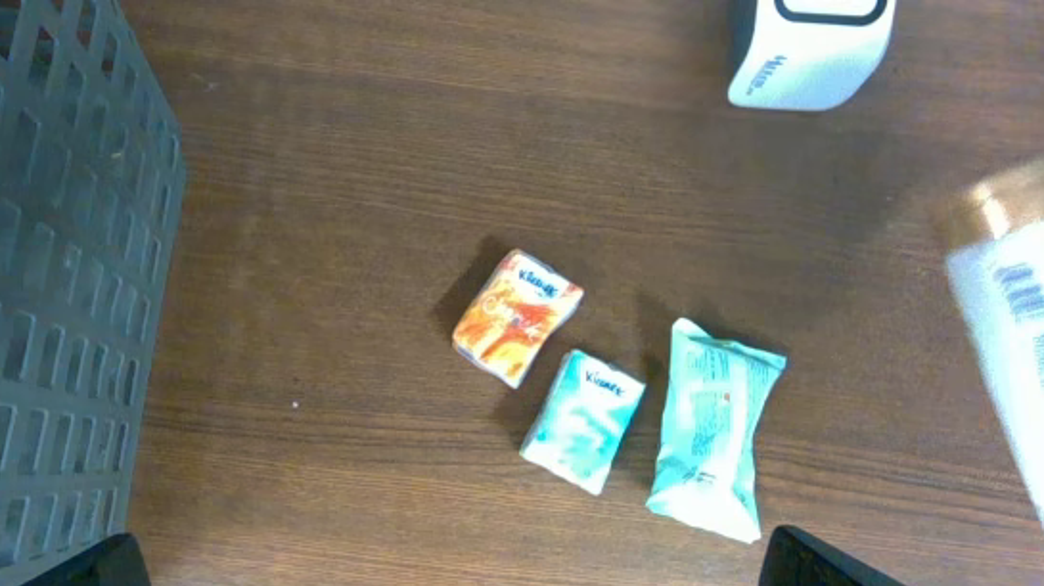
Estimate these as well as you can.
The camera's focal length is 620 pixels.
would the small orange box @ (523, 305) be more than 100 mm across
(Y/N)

N.

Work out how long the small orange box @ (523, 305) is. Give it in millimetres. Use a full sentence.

Judging from the image, the small orange box @ (523, 305) is about 77 mm long.

